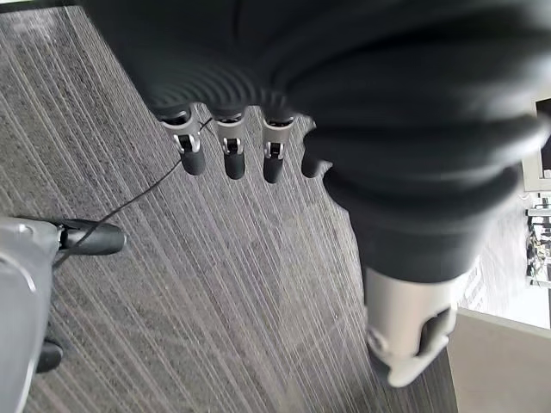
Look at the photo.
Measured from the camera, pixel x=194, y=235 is 644 millimetres away.
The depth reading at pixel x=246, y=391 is 757 millimetres.
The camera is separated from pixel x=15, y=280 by 194 millimetres.
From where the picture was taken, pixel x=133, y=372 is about 587 millimetres away.
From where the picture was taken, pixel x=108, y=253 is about 535 millimetres away.
